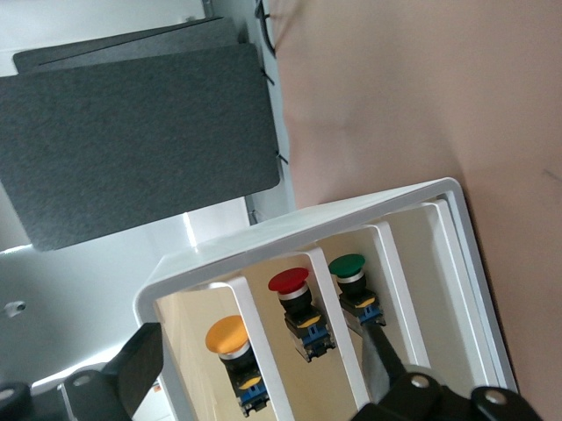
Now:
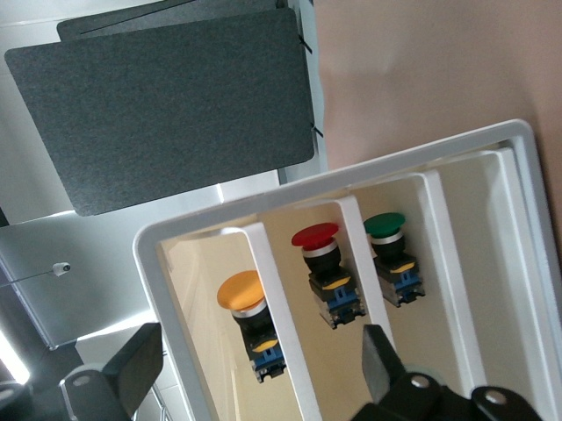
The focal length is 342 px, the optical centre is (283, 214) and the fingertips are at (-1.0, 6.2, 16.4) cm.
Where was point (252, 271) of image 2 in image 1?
[235, 316]
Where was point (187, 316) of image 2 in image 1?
[177, 358]
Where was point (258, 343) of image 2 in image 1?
[243, 381]
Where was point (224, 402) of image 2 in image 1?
out of view
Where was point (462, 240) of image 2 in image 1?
[414, 274]
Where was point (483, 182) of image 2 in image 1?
[427, 227]
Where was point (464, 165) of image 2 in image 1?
[410, 214]
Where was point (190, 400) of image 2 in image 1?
out of view
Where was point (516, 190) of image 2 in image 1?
[452, 234]
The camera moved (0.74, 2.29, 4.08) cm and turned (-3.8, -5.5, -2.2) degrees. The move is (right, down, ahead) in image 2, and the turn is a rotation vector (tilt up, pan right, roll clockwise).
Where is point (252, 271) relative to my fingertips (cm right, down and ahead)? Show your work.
Same point in image 1: (235, 316)
Lens distortion: small
With the camera's turn undone = (235, 316) rotated by (3.8, 5.5, 2.2) degrees = (265, 290)
Parallax in y = 290 - 271 = 19 px
Pixels from centre = 290 - 214 = 76 px
Depth = (focal length × move down - pixels from centre × move ahead) / parallax = (342 × 2.29 - 76 × 4.08) / 19 = (783.18 - 310.08) / 19 = 473.1 / 19 = 24.9 cm
Right of the camera = (x - centre x) × depth / focal length = (252 - 283) × 24.9 / 342 = -2.3 cm
Down from the camera = (y - centre y) × depth / focal length = (271 - 214) × 24.9 / 342 = 4.1 cm
From the fingertips = (right, down, depth) - fingertips = (-2.3, 4.1, 24.9) - (-1.0, 6.2, 16.4) = (-1.3, -2.1, 8.5) cm
If I closed now, would that point be between the fingertips? no
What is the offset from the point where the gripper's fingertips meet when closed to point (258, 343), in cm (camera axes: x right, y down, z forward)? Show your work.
Same point in image 1: (243, 381)
Lens distortion: small
With the camera's turn undone = (243, 381) rotated by (3.8, 5.5, 2.2) degrees = (271, 352)
Parallax in x = 271 - 258 = 13 px
Pixels from centre = 271 - 283 = -12 px
Depth = (focal length × move right - pixels from centre × move ahead) / parallax = (342 × 0.74 - (-12) × 4.08) / 13 = (253.08 - (-48.96)) / 13 = 302.04 / 13 = 23.2 cm
Right of the camera = (x - centre x) × depth / focal length = (258 - 283) × 23.2 / 342 = -1.7 cm
Down from the camera = (y - centre y) × depth / focal length = (343 - 214) × 23.2 / 342 = 8.8 cm
From the fingertips = (right, down, depth) - fingertips = (-1.7, 8.8, 23.2) - (-1.0, 6.2, 16.4) = (-0.7, 2.6, 6.8) cm
If I closed now, would that point be between the fingertips? no
